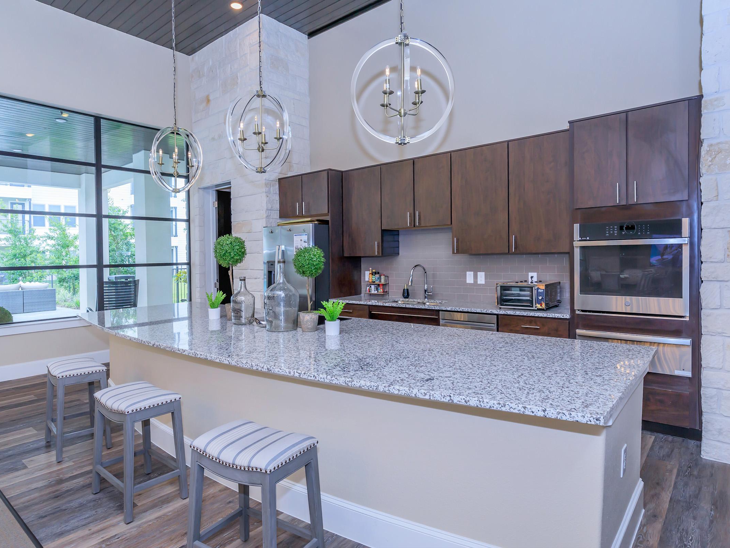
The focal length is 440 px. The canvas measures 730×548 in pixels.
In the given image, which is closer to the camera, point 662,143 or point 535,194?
point 662,143

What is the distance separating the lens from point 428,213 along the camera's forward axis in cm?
437

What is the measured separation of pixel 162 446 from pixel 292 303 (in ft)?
4.68

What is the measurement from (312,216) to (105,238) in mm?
2670

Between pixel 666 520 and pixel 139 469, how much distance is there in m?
2.89

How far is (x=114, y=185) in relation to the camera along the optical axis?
549 centimetres

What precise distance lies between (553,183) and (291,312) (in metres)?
2.46

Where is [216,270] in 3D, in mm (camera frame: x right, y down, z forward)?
(-2162, -46, 6312)

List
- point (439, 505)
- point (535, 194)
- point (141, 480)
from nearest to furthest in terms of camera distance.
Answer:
point (439, 505) → point (141, 480) → point (535, 194)

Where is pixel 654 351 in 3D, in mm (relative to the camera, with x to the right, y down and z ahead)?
(1296, 346, 1996)

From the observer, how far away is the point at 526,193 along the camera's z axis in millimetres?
3750

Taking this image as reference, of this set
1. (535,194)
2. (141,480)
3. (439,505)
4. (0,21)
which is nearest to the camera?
(439,505)

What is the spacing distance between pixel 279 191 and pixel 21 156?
9.39 feet

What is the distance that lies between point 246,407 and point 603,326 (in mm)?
2587

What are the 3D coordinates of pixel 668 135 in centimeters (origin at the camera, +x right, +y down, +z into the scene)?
(202, -92, 296)

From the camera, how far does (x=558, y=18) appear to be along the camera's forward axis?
3.88 meters

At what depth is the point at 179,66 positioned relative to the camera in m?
6.11

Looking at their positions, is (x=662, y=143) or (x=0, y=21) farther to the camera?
(x=0, y=21)

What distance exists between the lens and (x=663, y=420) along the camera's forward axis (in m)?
3.08

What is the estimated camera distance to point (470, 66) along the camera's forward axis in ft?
14.4

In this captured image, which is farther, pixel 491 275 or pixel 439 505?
pixel 491 275

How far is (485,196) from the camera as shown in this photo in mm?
3993

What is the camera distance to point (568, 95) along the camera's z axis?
3.85m
